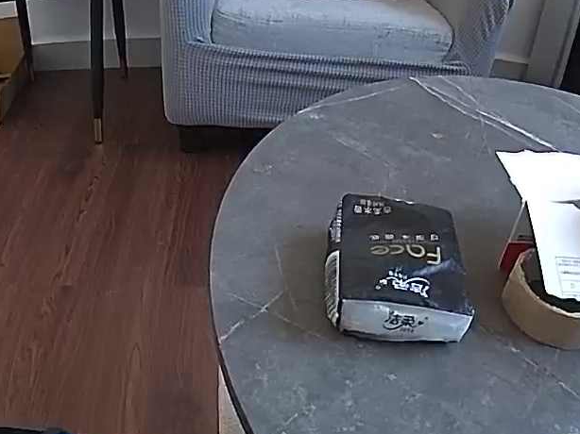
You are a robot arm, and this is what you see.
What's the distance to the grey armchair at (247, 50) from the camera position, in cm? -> 105.7 cm
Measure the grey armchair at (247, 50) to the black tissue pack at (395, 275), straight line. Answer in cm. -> 94.5 cm
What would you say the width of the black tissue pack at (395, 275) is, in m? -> 0.059 m
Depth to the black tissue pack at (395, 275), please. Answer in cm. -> 22.9 cm
